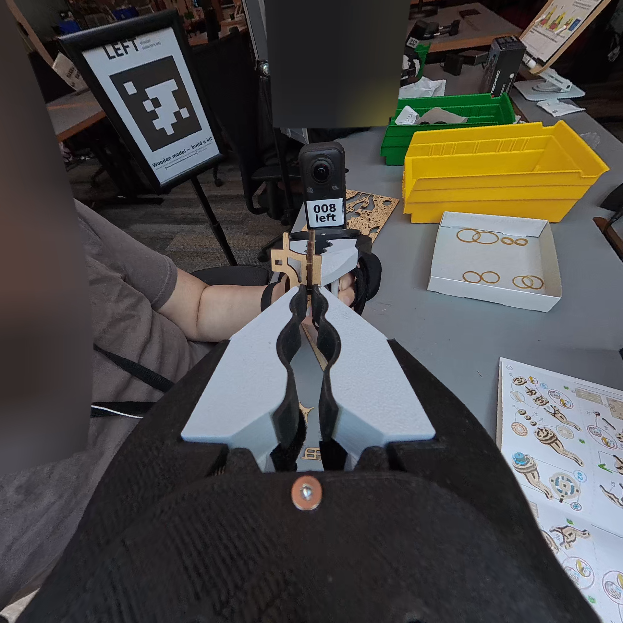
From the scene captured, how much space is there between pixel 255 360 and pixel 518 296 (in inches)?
17.15

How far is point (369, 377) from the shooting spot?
0.262ft

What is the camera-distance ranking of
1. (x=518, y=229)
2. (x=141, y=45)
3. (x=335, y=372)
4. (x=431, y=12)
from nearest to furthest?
(x=335, y=372)
(x=518, y=229)
(x=141, y=45)
(x=431, y=12)

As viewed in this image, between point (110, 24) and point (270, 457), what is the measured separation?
840mm

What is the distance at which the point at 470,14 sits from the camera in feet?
5.455

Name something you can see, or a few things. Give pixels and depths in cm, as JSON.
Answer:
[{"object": "white tray", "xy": [495, 293], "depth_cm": 39.0}, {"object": "yellow bin", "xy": [499, 175], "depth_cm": 44.1}, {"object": "grey table", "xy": [421, 330], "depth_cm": 39.5}, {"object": "cut-out wooden sheet", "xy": [367, 209], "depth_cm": 60.9}, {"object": "instruction sheet", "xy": [559, 438], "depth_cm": 27.6}, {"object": "green bin", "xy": [448, 118], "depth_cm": 64.1}]

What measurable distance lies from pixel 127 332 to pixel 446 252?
51.7 cm

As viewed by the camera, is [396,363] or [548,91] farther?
[548,91]

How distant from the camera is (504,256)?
0.460m

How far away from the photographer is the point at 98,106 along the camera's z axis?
1786mm

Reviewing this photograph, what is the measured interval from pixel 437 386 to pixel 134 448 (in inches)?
3.19

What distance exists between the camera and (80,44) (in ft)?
1.643

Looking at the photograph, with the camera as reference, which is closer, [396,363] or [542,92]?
[396,363]

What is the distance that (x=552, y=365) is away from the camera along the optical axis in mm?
338

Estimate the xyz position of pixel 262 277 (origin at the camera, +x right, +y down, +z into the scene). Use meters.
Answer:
(-0.125, -0.088, 0.669)

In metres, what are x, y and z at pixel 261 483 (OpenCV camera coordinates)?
(-0.010, 0.034, 0.052)

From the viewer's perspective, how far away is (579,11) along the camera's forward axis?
736mm

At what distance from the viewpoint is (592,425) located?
0.927 ft
